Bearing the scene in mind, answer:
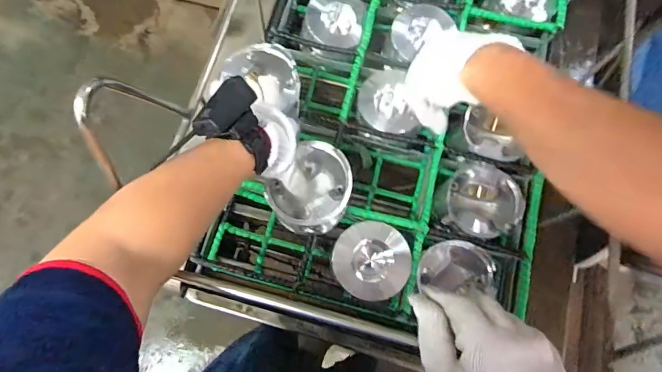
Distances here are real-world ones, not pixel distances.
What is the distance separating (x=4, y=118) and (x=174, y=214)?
1586mm

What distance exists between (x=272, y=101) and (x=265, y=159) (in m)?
0.123

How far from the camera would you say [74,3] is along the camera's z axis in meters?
1.542

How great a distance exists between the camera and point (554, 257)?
0.689m

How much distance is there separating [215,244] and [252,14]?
0.413m

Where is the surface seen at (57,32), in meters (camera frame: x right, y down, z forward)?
(-1.061, -0.596, 1.547)

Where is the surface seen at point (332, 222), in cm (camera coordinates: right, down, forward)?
(0.2, 4.9, 54.6)

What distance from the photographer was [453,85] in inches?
17.90

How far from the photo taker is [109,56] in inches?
62.35

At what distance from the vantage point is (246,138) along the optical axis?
1.346 feet

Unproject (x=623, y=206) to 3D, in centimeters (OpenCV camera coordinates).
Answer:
(20.6, 1.5, 30.1)

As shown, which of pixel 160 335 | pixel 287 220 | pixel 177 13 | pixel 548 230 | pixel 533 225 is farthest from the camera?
pixel 177 13

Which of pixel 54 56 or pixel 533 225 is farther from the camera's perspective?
pixel 54 56

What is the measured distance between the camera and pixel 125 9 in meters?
1.572

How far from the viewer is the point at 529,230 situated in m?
0.614

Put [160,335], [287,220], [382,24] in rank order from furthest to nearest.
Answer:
[160,335] → [382,24] → [287,220]

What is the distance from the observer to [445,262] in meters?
0.614

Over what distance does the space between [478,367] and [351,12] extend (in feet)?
1.959

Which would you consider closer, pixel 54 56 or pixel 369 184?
pixel 369 184

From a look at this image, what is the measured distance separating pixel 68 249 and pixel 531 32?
78.5 centimetres

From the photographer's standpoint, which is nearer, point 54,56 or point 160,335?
point 160,335

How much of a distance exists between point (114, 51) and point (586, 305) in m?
1.715

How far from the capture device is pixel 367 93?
2.276 ft
